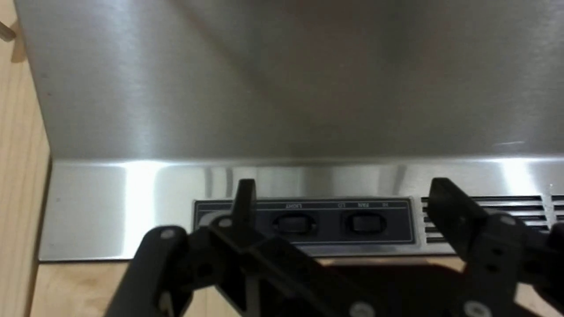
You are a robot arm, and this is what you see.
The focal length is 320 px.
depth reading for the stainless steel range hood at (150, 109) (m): 0.178
